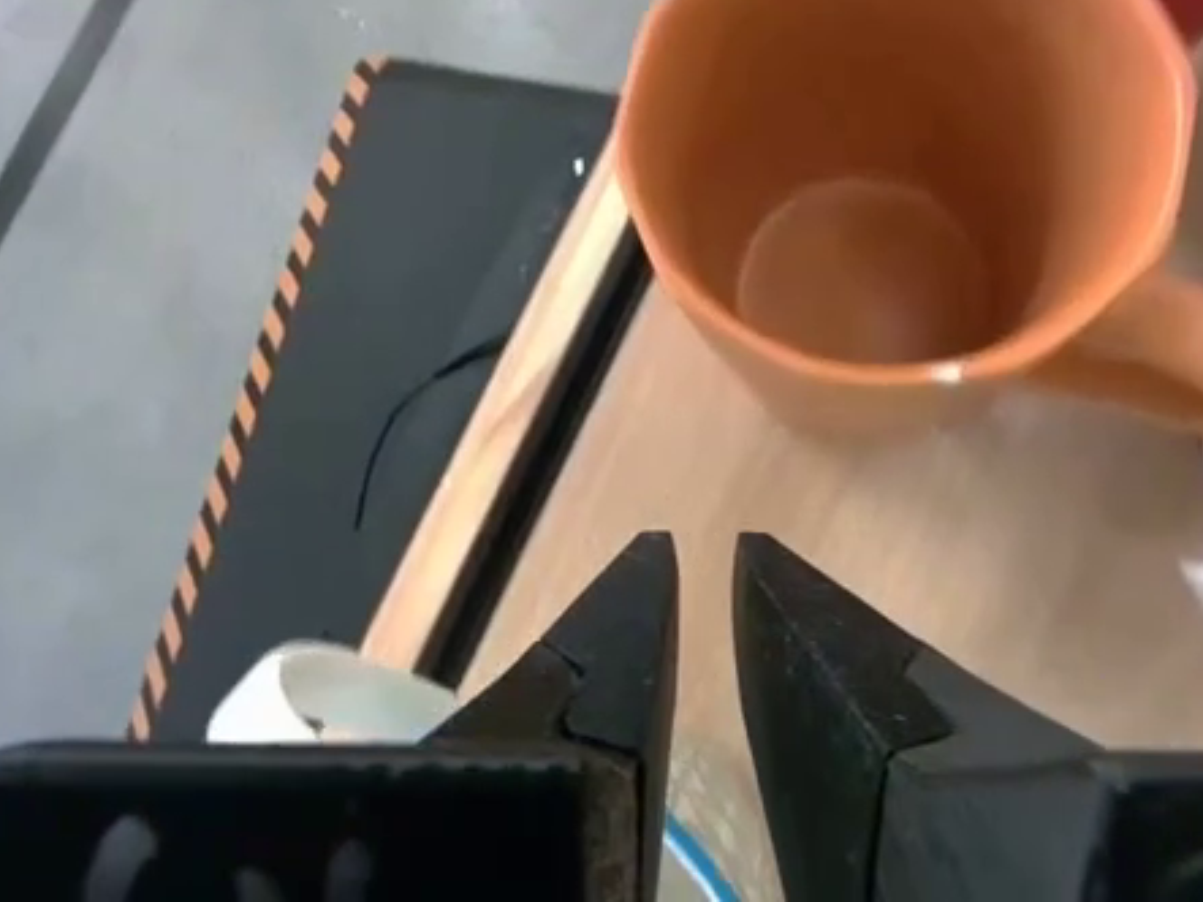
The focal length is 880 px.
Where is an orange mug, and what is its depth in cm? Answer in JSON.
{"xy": [908, 112], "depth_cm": 18.8}
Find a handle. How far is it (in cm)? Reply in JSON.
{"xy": [1179, 357], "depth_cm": 13.5}
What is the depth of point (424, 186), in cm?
122.2
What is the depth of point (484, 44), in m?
1.27
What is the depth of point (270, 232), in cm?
128.3
